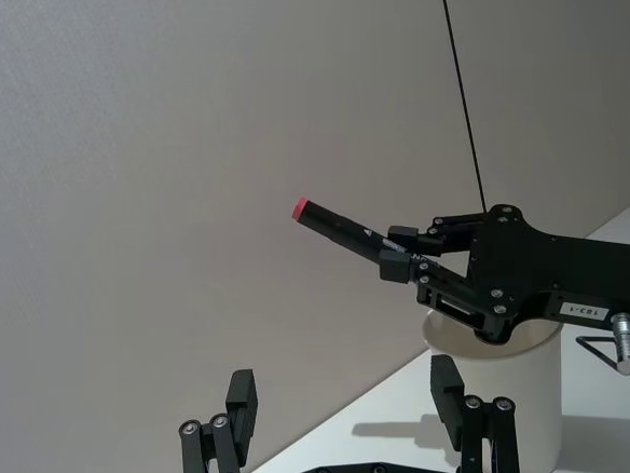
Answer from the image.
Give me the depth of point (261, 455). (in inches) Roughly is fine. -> 14
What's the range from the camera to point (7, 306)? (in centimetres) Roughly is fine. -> 27
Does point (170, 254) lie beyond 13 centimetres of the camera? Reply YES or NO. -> YES.
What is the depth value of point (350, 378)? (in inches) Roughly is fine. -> 15
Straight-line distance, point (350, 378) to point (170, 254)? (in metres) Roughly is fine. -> 0.20
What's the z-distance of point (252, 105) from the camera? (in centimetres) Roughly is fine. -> 34
